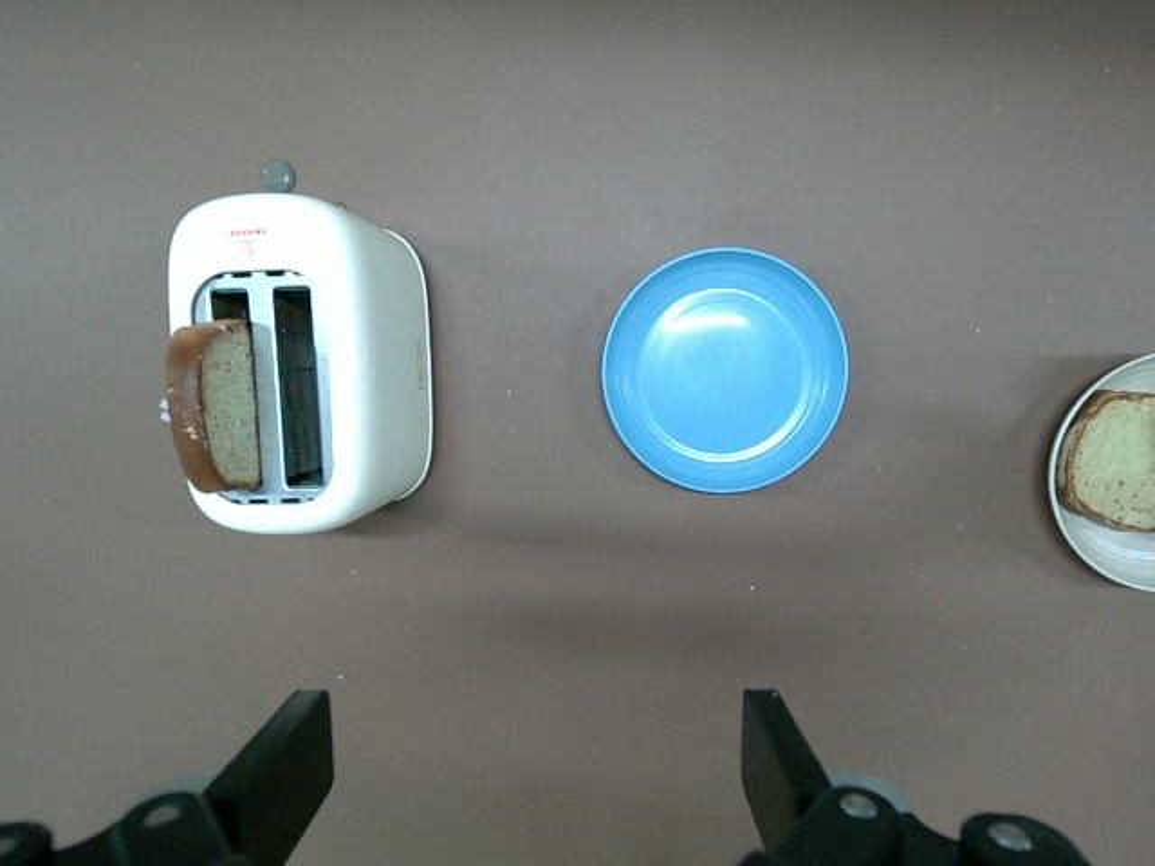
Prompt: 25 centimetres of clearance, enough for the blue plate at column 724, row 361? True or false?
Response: True.

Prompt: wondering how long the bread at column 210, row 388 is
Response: 9.8 centimetres.

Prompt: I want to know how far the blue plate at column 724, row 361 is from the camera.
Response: 57.9 centimetres.

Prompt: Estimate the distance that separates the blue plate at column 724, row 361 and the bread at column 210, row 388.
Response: 37.8 centimetres.

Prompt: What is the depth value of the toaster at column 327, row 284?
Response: 43.9 centimetres.

